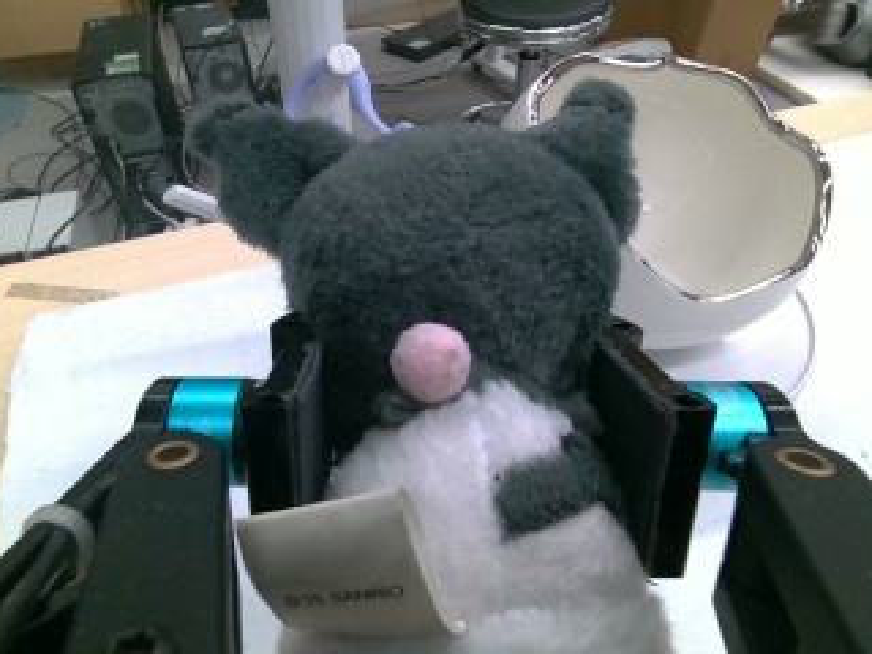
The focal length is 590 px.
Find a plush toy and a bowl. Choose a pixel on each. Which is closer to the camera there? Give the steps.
Plush toy: pixel (442, 230), depth ≈ 8.1 cm
Bowl: pixel (718, 252), depth ≈ 27.0 cm
Compare the depths: 8.1 < 27.0
Closer: plush toy
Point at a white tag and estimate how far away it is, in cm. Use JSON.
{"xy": [333, 551], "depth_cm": 6.6}
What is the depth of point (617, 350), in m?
0.089
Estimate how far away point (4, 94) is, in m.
2.037
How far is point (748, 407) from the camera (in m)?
0.081
